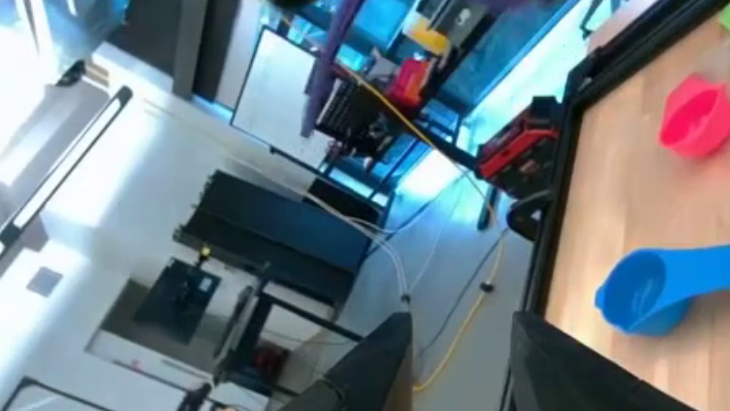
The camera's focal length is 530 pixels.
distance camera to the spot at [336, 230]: 489 cm
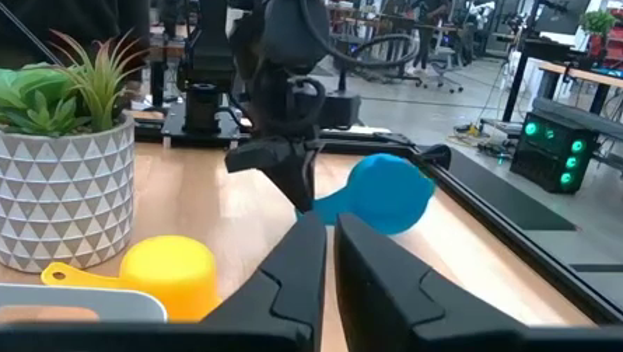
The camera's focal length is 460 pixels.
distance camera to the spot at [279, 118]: 45 cm
